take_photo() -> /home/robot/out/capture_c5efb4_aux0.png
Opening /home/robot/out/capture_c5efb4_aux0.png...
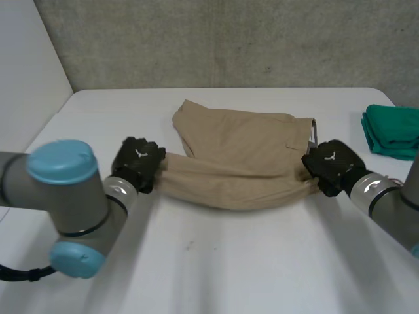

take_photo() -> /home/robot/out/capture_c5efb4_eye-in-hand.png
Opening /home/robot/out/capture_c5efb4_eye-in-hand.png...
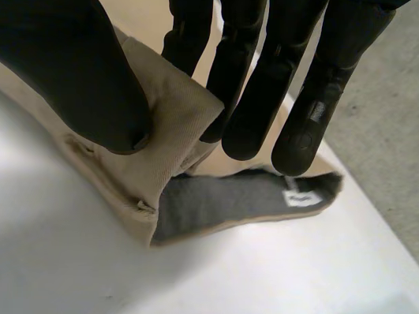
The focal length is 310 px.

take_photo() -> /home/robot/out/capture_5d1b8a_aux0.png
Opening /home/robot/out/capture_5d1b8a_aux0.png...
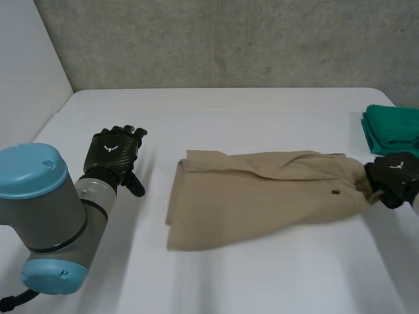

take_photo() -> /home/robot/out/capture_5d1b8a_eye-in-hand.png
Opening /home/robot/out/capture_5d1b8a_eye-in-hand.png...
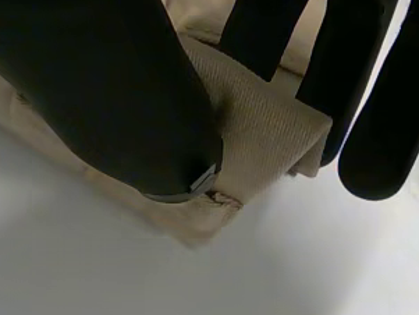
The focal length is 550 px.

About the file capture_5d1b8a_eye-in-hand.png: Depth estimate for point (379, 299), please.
21.7cm, roughly.
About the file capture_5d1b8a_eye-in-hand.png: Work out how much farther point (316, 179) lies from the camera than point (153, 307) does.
My estimate is 7.9cm.
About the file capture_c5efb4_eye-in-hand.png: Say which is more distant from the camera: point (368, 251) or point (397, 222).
Point (397, 222) is the farther one.
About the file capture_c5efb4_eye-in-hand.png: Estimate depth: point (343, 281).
Somewhere near 30.3cm.
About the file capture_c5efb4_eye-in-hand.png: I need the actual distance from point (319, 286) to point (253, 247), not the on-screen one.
Around 8.0cm, point to point.
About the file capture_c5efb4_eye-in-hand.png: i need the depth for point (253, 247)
I'd estimate 23.6cm.
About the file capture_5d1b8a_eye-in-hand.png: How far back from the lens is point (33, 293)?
Close to 14.8cm.
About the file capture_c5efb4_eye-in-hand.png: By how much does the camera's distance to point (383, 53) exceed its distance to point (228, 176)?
Point (383, 53) sits 28.8cm further back.
